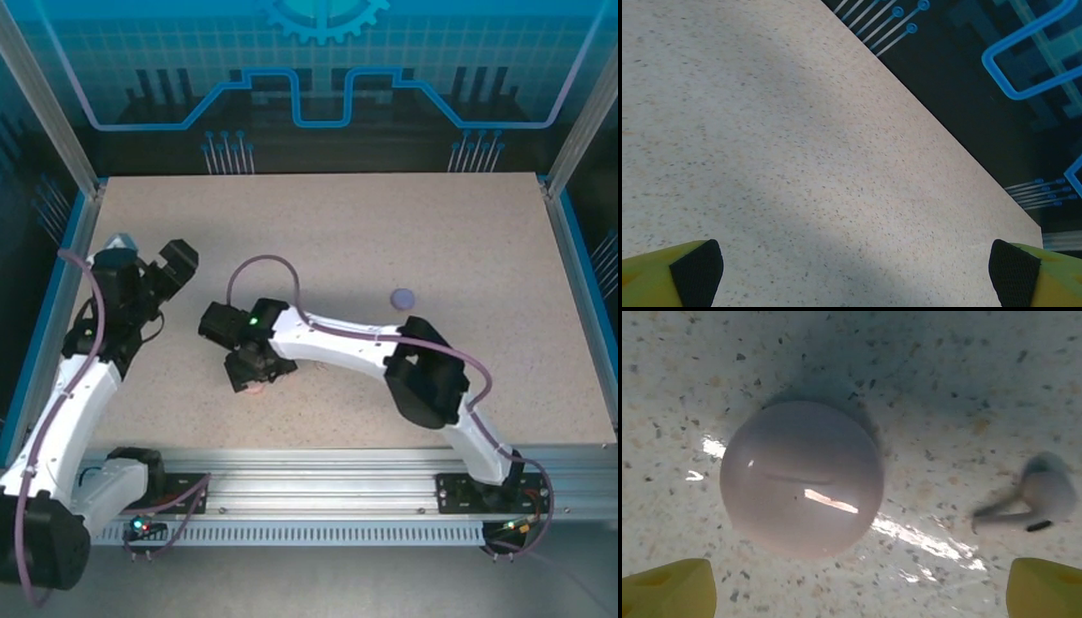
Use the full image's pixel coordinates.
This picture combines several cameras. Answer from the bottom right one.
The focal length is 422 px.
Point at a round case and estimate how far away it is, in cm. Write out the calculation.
Pixel: (801, 475)
Edge pixels: (725, 450), (879, 506)
Size in pixels = sqrt((879 - 725)**2 + (506 - 450)**2) = 164 px
True size ~ 4.9 cm
Depth = focal length * true size / size in pixels = 422 * 4.9 / 164 = 12.6 cm
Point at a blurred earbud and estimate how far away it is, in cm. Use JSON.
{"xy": [1035, 500], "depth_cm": 13.0}
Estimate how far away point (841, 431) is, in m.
0.121
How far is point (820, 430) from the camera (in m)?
0.119
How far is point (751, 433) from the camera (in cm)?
12.1
